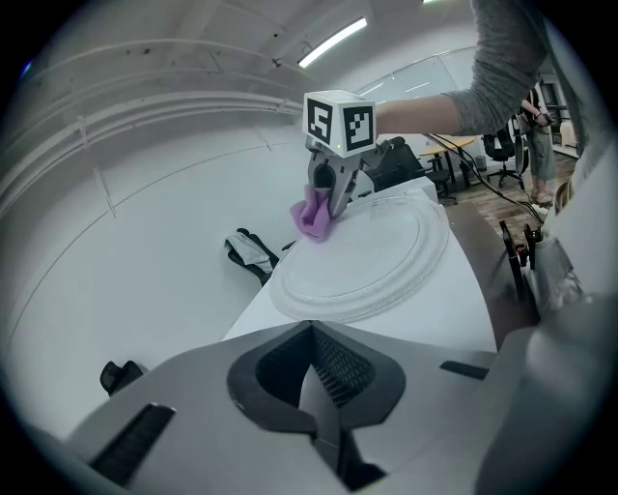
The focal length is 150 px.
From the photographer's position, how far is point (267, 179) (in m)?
2.168

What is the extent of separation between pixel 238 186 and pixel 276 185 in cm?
67.8

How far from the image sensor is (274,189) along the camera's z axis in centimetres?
222.7

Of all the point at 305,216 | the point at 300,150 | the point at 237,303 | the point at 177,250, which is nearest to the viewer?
the point at 305,216

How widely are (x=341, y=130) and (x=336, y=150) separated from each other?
0.082 feet

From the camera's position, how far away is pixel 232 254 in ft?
4.852

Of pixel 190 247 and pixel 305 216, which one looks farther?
pixel 190 247

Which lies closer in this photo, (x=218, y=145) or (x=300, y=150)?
(x=218, y=145)

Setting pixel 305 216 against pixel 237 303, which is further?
pixel 237 303

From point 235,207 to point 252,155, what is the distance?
3.377ft

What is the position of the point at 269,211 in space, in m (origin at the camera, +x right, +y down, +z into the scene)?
(-0.585, -0.559, 2.093)

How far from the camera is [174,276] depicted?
3.695 feet

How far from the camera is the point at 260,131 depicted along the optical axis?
87.83 inches

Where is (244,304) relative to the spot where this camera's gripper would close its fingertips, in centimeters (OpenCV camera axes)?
(-78.6, 61.7, 150.8)

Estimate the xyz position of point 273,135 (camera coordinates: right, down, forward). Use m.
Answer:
(-0.707, -2.254, 2.441)

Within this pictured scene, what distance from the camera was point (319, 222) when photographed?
0.253 meters

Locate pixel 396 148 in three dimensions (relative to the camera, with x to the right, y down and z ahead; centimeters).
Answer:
(119.9, -138.3, 159.8)

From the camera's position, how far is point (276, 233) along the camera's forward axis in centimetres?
210.9

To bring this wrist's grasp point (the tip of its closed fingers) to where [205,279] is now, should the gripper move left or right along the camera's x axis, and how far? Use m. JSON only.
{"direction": "left", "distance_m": 1.118}

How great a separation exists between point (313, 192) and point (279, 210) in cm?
209.3

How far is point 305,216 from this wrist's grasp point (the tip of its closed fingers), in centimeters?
18.5

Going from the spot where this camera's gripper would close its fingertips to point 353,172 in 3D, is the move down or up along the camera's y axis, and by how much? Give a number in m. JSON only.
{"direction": "up", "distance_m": 0.167}

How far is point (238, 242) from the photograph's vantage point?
1.575 m

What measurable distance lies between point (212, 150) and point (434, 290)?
8.173ft

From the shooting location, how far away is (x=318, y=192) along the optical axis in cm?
25.0

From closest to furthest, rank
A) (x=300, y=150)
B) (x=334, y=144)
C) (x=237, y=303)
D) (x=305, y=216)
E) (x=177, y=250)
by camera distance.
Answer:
(x=334, y=144)
(x=305, y=216)
(x=177, y=250)
(x=237, y=303)
(x=300, y=150)

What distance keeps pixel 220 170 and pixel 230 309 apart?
1.773 metres
